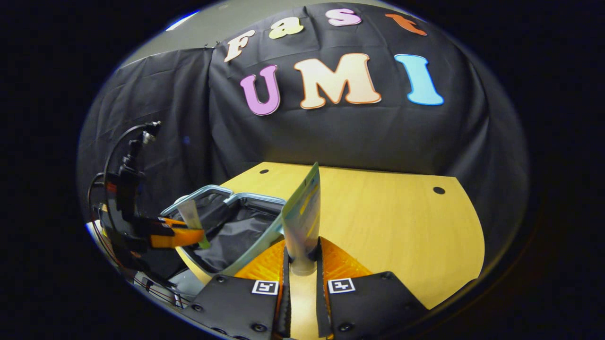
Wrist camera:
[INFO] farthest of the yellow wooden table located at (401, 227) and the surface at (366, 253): the yellow wooden table located at (401, 227)
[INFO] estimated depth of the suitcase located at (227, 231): 41.4 centimetres
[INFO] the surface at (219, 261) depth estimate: 30.1 centimetres
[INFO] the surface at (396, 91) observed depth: 44.0 centimetres
